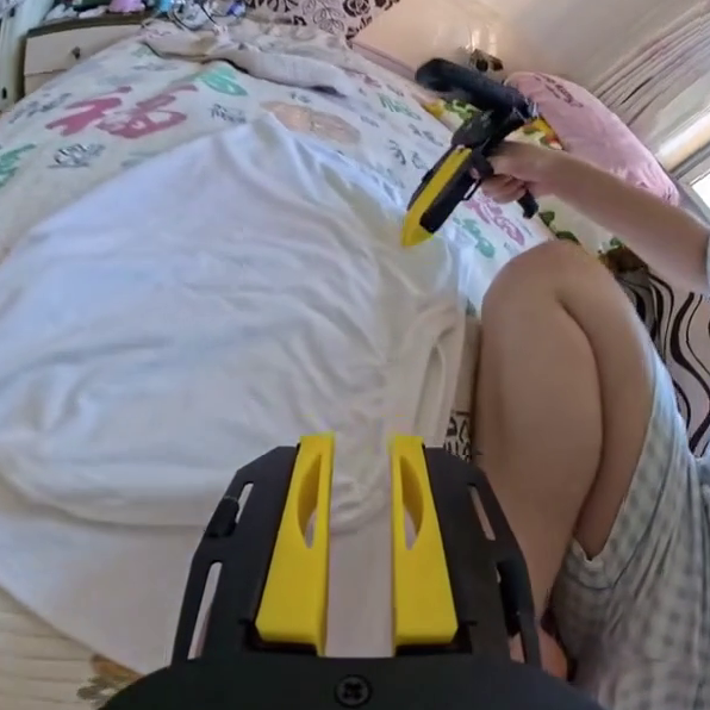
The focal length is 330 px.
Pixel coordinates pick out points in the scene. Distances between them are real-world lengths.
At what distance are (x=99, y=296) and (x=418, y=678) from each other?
264 millimetres

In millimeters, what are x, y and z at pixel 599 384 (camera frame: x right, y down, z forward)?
(206, 15, 237)

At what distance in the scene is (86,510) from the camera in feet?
0.42

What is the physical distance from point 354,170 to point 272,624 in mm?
507

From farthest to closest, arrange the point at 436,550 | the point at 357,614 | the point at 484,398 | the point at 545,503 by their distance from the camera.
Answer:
the point at 484,398 → the point at 545,503 → the point at 357,614 → the point at 436,550

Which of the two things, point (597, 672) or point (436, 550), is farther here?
point (597, 672)

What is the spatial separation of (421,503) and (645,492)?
258mm

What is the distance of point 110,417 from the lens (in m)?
0.16

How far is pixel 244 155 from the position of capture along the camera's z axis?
362 millimetres

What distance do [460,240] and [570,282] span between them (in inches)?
8.98

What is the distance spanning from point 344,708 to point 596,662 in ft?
1.21

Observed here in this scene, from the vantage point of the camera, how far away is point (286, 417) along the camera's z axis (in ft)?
0.66

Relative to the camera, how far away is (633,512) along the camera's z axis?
0.652 feet

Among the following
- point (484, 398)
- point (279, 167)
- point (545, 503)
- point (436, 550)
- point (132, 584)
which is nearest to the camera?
point (436, 550)

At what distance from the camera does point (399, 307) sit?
1.030ft

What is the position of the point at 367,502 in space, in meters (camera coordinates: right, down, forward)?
(0.008, 0.092, 0.196)

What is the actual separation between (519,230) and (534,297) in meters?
0.49

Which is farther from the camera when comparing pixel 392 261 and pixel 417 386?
pixel 392 261

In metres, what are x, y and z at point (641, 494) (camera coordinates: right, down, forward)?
(0.241, 0.102, 0.198)

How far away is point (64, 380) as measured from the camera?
0.16 meters

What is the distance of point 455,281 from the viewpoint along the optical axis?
39.3 cm

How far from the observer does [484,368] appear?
0.32 m

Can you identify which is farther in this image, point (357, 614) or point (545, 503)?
point (545, 503)
